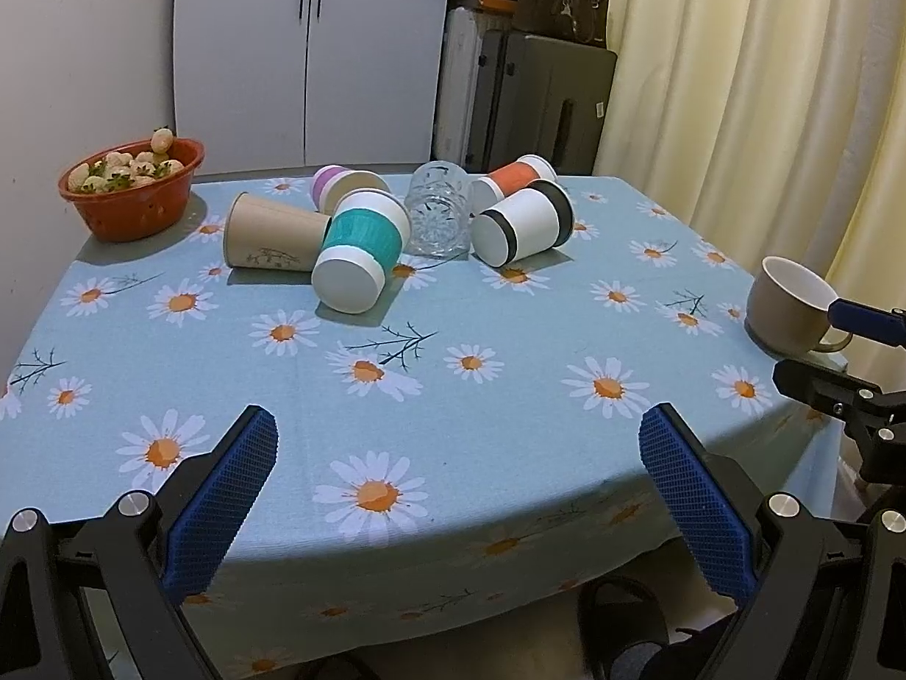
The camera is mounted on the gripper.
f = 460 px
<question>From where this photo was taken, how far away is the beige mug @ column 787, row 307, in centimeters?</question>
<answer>I'd say 34.2 centimeters.</answer>
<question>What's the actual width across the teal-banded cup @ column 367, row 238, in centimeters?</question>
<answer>That'd be about 5.9 centimeters.</answer>
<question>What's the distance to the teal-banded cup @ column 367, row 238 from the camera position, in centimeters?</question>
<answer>Somewhere near 34.6 centimeters.</answer>
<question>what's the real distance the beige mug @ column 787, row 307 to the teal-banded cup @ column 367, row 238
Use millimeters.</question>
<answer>Looks like 381 millimeters.</answer>
